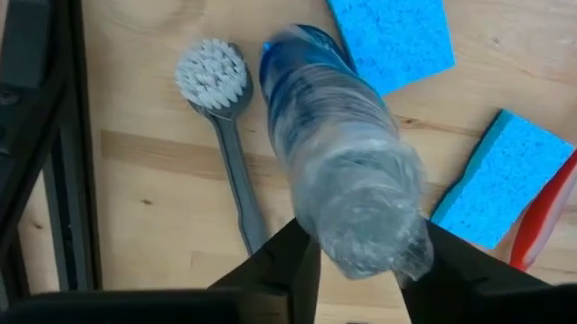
Q: With only the camera's flash lighting them and equally reflective surfaces, which should I tell someone will look brighter, the bottle seen at [353, 167] or the sponge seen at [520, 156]?
A: The bottle.
Q: To slide the bottle seen at [353, 167] until it touches the sponge, which way, left or right, must the bottle seen at [353, 167] be pushed as seen in the image?
A: Right.
Q: If we keep only the pixel columns to the left of the sponge's center, is the bottle seen at [353, 167]'s center kept?
A: Yes.
Q: If the camera faces along -z, as in OpenGL, which would have the smaller z coordinate, the sponge or the bottle seen at [353, 167]?
A: The sponge.
